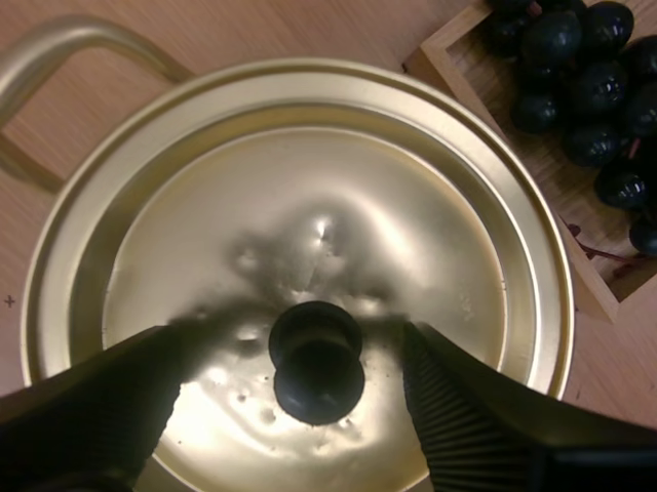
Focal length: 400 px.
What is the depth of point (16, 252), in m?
0.182
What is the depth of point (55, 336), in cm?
11.7
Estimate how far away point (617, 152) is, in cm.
16.6
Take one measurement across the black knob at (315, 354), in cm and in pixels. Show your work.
True size ≈ 3.6 cm
Opposite edges: (312, 300), (321, 425)
Size in pixels = sqrt((321 - 312)^2 + (425 - 300)^2) = 125 px
